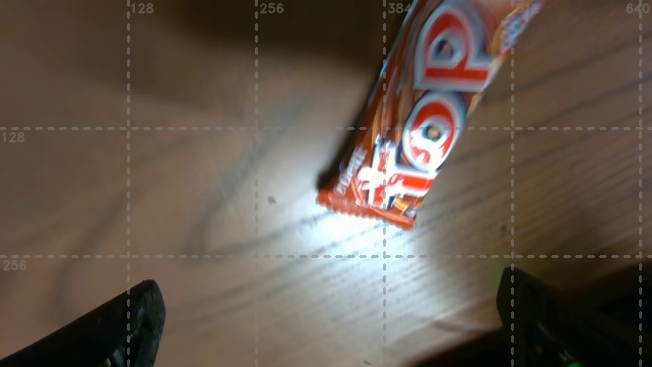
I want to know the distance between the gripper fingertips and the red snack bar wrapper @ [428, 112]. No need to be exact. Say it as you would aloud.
Nine centimetres.

